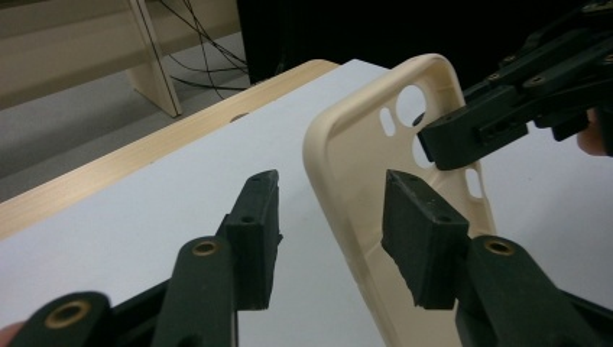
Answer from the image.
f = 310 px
Which is farther out, the point at (135, 31) or the point at (541, 65)?
Answer:
the point at (135, 31)
What's the z-distance of the point at (369, 276) from the camera?
Answer:
approximately 12.1 centimetres
In this picture, how far from the camera is the point at (297, 106)?
Answer:
approximately 46.9 centimetres
What's farther from the viewpoint: the point at (597, 276) or the point at (48, 178)?
Answer:
the point at (48, 178)
How far would I have to move to get from the point at (597, 276) to the point at (541, 65) in a straight line?
Answer:
approximately 20.7 centimetres
